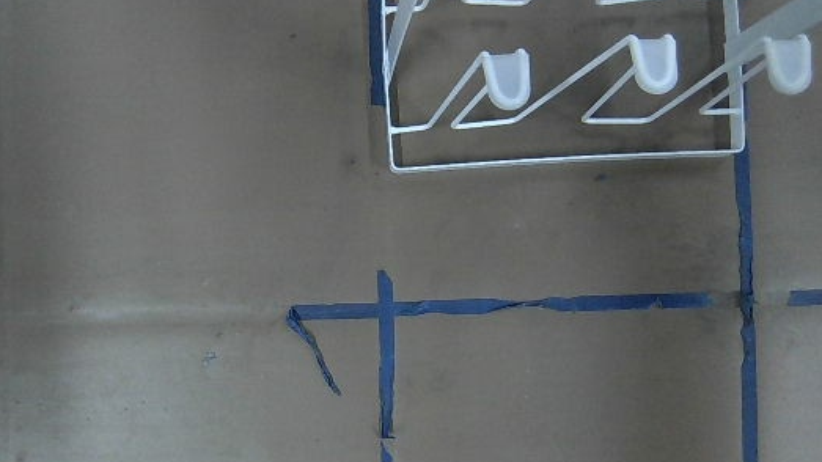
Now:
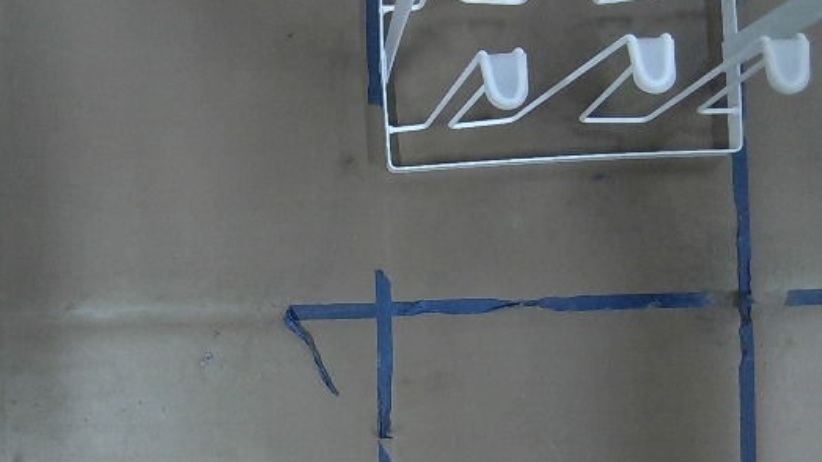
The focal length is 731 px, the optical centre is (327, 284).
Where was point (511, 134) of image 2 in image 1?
[514, 134]
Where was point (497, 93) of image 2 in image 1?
[499, 94]
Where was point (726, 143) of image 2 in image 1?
[728, 144]
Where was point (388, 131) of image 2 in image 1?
[391, 131]
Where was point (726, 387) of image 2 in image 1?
[728, 387]
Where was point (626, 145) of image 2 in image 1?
[628, 145]
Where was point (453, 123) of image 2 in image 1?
[455, 123]
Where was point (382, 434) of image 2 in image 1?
[384, 434]
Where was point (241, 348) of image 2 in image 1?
[243, 348]
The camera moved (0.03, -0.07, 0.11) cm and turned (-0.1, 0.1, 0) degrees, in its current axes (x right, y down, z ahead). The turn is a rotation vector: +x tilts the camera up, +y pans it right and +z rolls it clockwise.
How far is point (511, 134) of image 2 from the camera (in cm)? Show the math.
Same point in image 1: (514, 134)
Lens distortion: small
Corrected for the turn = (514, 134) rotated by (0.1, -0.1, 0) degrees = (513, 133)
Shift in x = 513 − 511 = 2 px, too small to triangulate
Depth ≈ 48.0 cm
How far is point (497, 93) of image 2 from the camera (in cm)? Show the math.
Same point in image 1: (499, 94)
Lens distortion: small
Corrected for the turn = (499, 94) rotated by (0.1, -0.1, 0) degrees = (498, 93)
Shift in x = 498 − 497 = 1 px, too small to triangulate
Depth ≈ 31.6 cm
